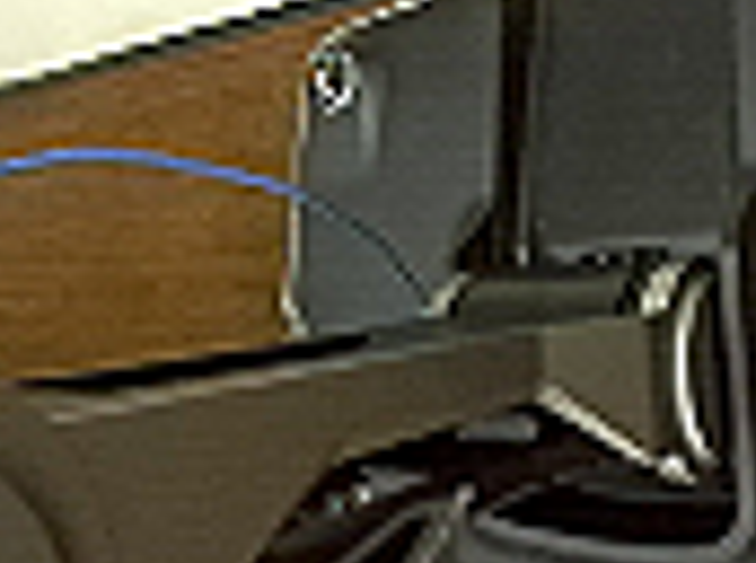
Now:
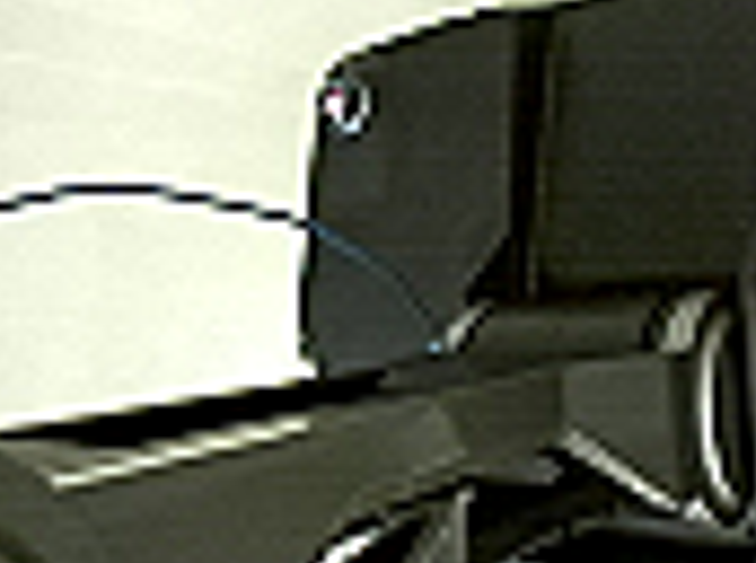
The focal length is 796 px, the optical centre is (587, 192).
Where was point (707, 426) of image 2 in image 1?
[682, 385]
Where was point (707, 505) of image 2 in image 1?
[682, 461]
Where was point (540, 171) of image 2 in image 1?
[526, 143]
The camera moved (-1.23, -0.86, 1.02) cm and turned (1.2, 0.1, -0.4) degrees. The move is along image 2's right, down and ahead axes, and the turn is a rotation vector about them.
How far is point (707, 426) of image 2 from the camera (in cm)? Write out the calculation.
Match in image 1: (682, 385)
Lens distortion: small
With the camera's turn undone = (682, 385) rotated by (-1.2, -0.1, 0.4) degrees = (680, 403)
Shift in x = 680 − 707 = -27 px
Pixels from centre = 680 − 587 = 93 px
Depth = (focal length × move right − pixels from centre × move ahead) ÷ shift = (796 × (-1.23) − 93 × 1.02) ÷ (-27) = (-979.08 − 94.86) ÷ (-27) = -1073.94 ÷ (-27) = 39.8 cm
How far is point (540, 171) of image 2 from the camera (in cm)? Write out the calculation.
Match in image 1: (526, 143)
Lens distortion: small
With the camera's turn undone = (526, 143) rotated by (-1.2, -0.1, 0.4) degrees = (525, 159)
Shift in x = 525 − 540 = -15 px
Pixels from centre = 525 − 587 = -62 px
Depth = (focal length × move right − pixels from centre × move ahead) ÷ shift = (796 × (-1.23) − (-62) × 1.02) ÷ (-15) = (-979.08 − (-63.24)) ÷ (-15) = -915.84 ÷ (-15) = 61.1 cm
